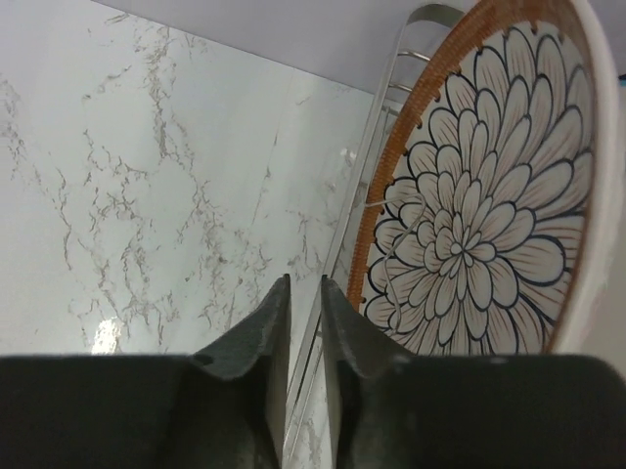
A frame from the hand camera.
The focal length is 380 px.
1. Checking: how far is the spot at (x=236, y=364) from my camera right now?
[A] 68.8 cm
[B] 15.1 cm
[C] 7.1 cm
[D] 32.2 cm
C
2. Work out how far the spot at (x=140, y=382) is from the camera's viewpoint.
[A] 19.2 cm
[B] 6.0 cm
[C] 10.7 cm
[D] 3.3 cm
D
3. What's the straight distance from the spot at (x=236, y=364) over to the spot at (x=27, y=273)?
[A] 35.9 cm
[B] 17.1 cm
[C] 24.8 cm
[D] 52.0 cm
C
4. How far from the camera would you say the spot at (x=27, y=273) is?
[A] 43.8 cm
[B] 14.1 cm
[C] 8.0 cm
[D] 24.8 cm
D
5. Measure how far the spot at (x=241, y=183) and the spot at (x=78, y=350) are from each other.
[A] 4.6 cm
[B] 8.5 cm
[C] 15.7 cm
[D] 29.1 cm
C
